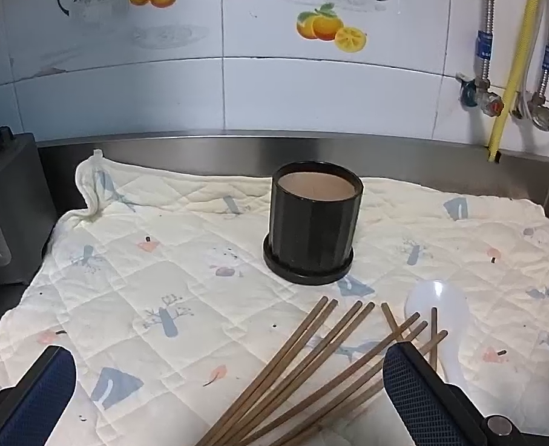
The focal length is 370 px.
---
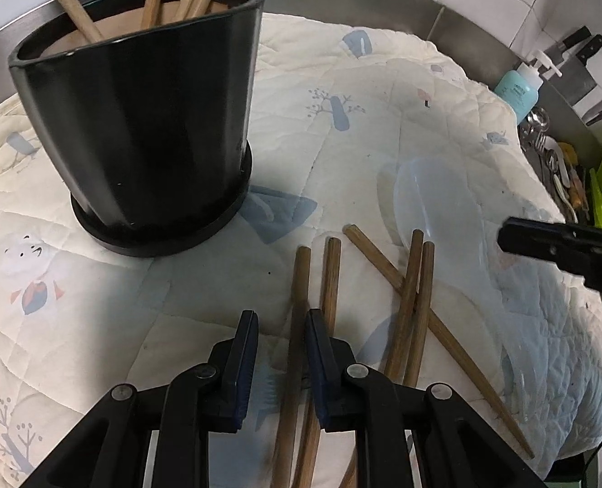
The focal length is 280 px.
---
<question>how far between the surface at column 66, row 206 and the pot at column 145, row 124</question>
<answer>11.5 cm.</answer>
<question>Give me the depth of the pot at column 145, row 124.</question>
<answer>6.9 cm.</answer>
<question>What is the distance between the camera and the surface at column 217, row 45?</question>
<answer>6.3 cm.</answer>
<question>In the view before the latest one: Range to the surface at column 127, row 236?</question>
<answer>48.3 cm.</answer>
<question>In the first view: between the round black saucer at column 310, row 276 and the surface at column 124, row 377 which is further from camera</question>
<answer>The round black saucer at column 310, row 276.</answer>
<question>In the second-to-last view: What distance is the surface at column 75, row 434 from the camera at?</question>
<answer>24.5 cm.</answer>
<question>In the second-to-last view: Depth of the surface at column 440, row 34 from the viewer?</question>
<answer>46.7 cm.</answer>
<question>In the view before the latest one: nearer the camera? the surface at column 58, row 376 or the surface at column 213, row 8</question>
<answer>The surface at column 58, row 376.</answer>
